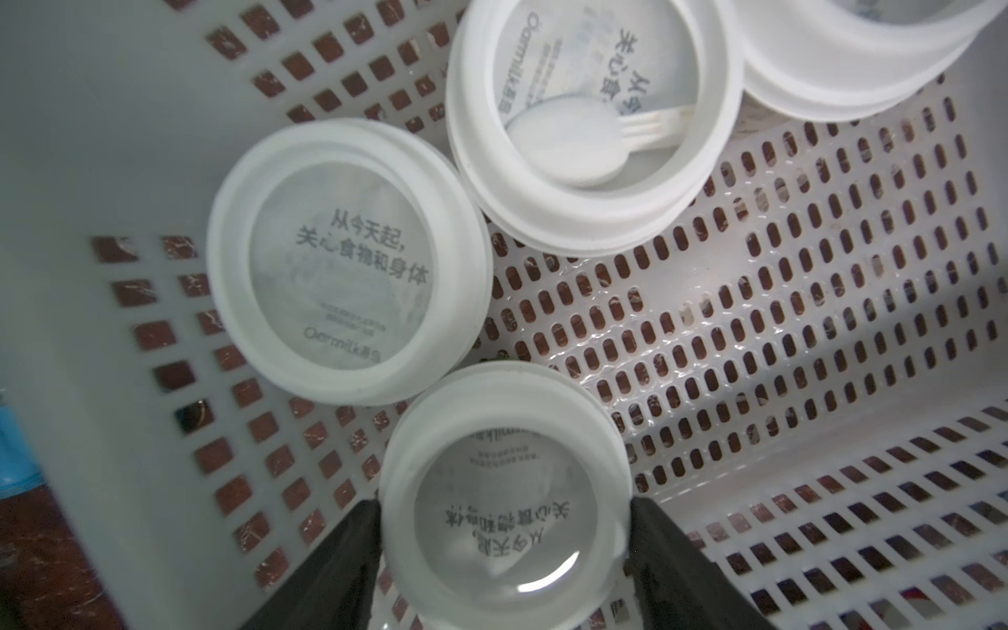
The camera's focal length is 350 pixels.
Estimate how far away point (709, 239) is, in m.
0.161
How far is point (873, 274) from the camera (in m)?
0.160
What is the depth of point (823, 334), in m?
0.163
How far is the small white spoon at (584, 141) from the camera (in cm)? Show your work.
Physical span: about 3.7 cm
Edges: (510, 136), (660, 148)
Span in the image = sqrt((660 - 510)^2 + (148 - 136)^2) = 150 px
Depth = focal length * physical span / span in the image = 350 * 3.7 / 150 = 8.6 cm
